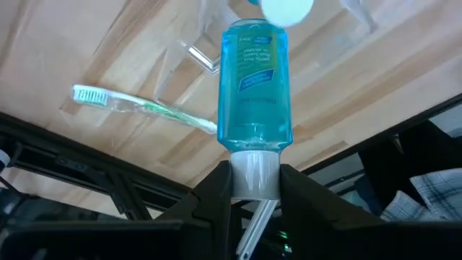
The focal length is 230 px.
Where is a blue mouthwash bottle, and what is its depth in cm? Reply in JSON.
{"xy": [254, 134], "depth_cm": 10.0}
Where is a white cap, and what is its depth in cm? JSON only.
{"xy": [255, 165], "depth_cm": 9.9}
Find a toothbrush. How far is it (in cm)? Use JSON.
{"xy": [92, 96], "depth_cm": 22.7}
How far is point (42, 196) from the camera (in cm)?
39.2
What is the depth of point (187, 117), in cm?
27.1
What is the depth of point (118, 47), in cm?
20.7
